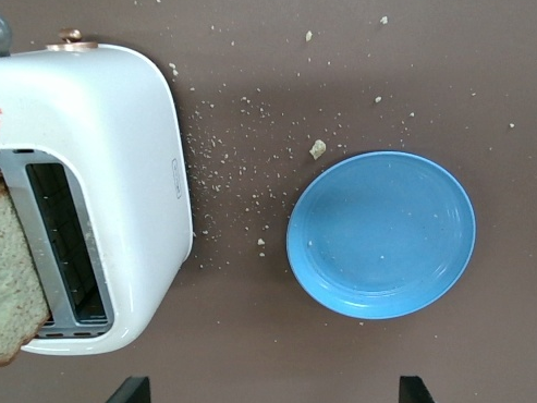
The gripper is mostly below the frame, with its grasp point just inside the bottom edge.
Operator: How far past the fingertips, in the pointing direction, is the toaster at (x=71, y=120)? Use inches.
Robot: Around 3.9 in forward.
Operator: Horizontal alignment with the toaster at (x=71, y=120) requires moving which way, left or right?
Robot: Easy: left.
